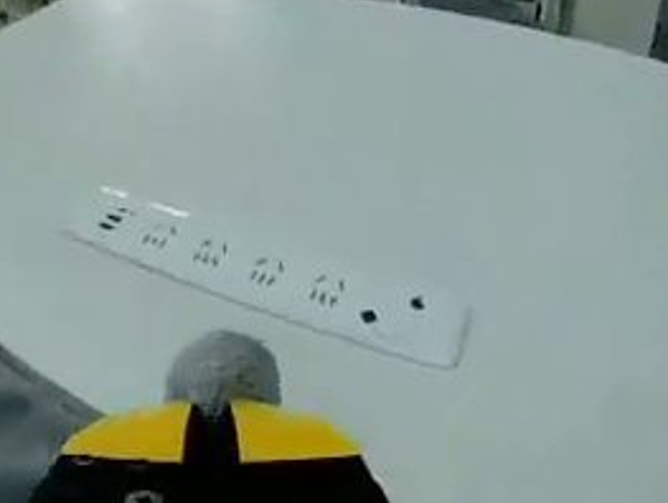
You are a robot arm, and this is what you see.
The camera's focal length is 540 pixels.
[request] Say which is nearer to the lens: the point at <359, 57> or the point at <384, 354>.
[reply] point at <384, 354>
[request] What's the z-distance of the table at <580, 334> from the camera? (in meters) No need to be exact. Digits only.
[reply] 0.33
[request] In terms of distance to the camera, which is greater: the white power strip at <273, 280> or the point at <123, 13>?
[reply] point at <123, 13>
